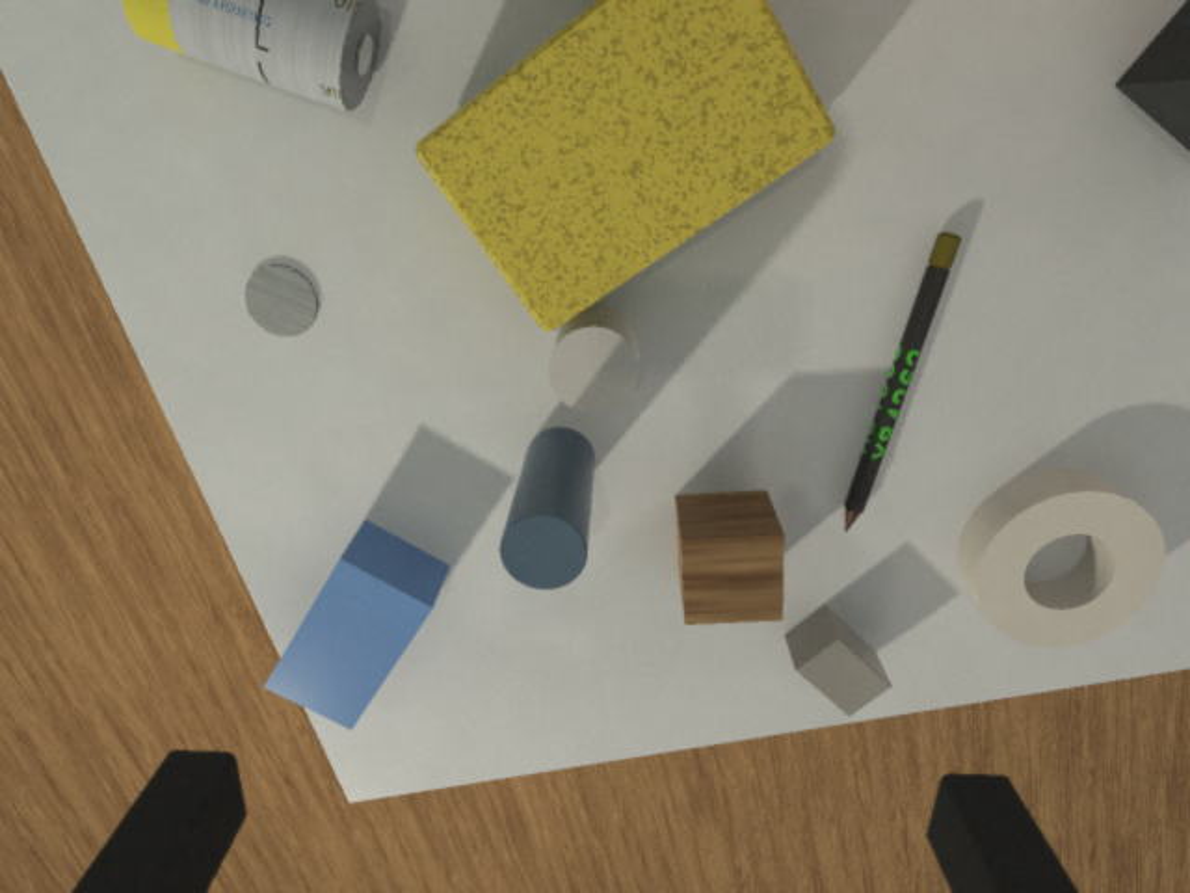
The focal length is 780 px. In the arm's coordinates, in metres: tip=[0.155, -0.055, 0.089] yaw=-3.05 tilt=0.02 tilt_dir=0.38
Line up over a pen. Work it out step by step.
Pen: at (900, 373)
Where the gripper would land: (610, 362)
Error right in the image ≈ 0.101 m
Error up in the image ≈ -0.008 m
Image right, in the arm's axes = (cos(yaw), sin(yaw)) = (cos(-3.05), sin(-3.05)) = (-0.996, -0.091)
Image up, in the arm's axes = (-sin(yaw), cos(yaw)) = (0.091, -0.996)
Move = error right × image right + error up × image up = 0.101 × (-0.996, -0.091) + (-0.008) × (0.091, -0.996) = (-0.101, -0.001) m
New position = tip + move = (0.155, -0.055) + (-0.101, -0.001) = (0.054, -0.056) m
Length of the move = √((-0.101)² + (-0.001)²) = 0.101 m
Lined up before the move (within 0.02 m)? 0.101 ≥ 0.02, so no
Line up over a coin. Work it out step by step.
Coin: at (281, 300)
Where the gripper would land: (610, 362)
Error right in the image ≈ -0.116 m
Error up in the image ≈ 0.010 m
Image right, in the arm's axes = (cos(yaw), sin(yaw)) = (cos(-3.05), sin(-3.05)) = (-0.996, -0.091)
Image up, in the arm's axes = (-sin(yaw), cos(yaw)) = (0.091, -0.996)
Move = error right × image right + error up × image up = -0.116 × (-0.996, -0.091) + 0.010 × (0.091, -0.996) = (0.116, 0.001) m
New position = tip + move = (0.155, -0.055) + (0.116, 0.001) = (0.271, -0.054) m
Length of the move = √(0.116² + 0.001²) = 0.116 m
Lined up before the move (within 0.02 m)? 0.116 ≥ 0.02, so no
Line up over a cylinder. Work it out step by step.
Cylinder: at (551, 512)
Where the gripper would land: (610, 362)
Error right in the image ≈ -0.015 m
Error up in the image ≈ -0.035 m
Image right, in the arm's axes = (cos(yaw), sin(yaw)) = (cos(-3.05), sin(-3.05)) = (-0.996, -0.091)
Image up, in the arm's axes = (-sin(yaw), cos(yaw)) = (0.091, -0.996)
Move = error right × image right + error up × image up = -0.015 × (-0.996, -0.091) + (-0.035) × (0.091, -0.996) = (0.012, 0.036) m
New position = tip + move = (0.155, -0.055) + (0.012, 0.036) = (0.167, -0.019) m
Length of the move = √(0.012² + 0.036²) = 0.038 m
Lined up before the move (within 0.02 m)? 0.038 ≥ 0.02, so no
